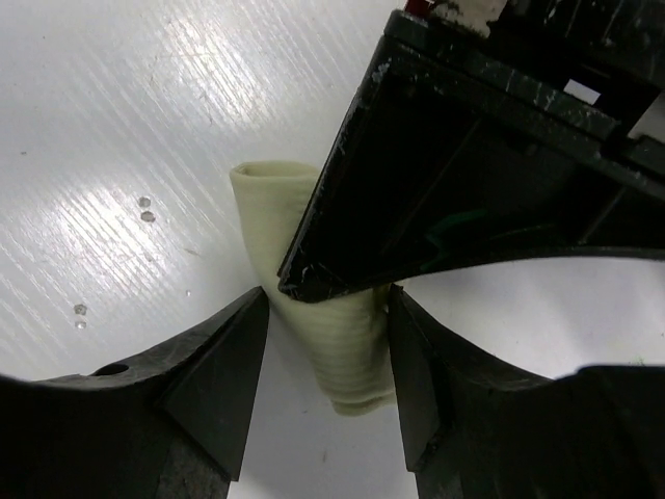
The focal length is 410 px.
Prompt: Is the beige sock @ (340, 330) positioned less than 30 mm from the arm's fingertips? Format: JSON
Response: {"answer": true}

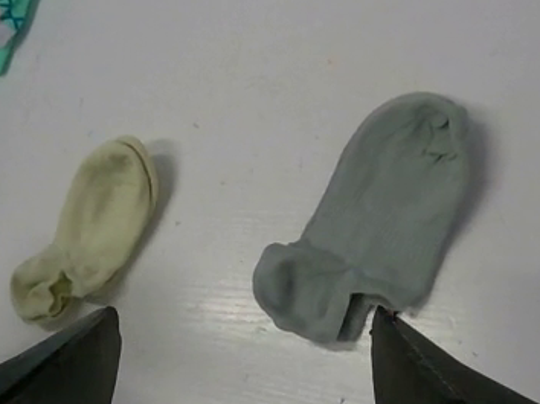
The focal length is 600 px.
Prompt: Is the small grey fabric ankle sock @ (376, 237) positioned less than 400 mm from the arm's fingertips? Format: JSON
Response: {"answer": true}

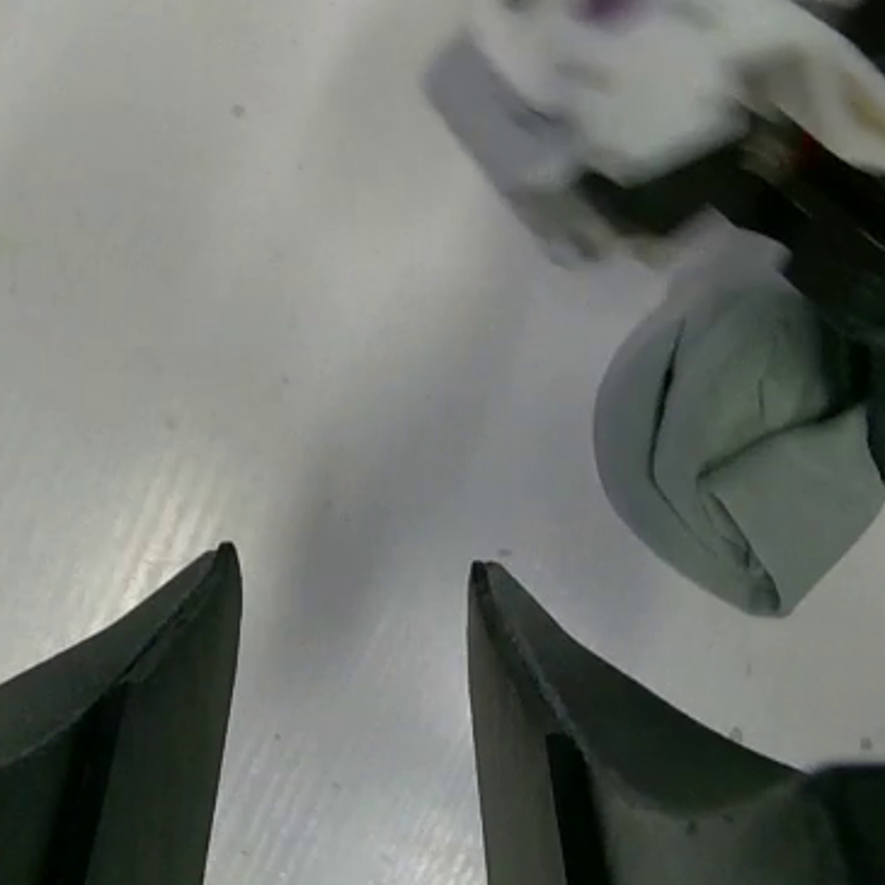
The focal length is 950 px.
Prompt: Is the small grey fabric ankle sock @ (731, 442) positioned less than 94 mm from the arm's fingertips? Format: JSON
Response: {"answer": false}

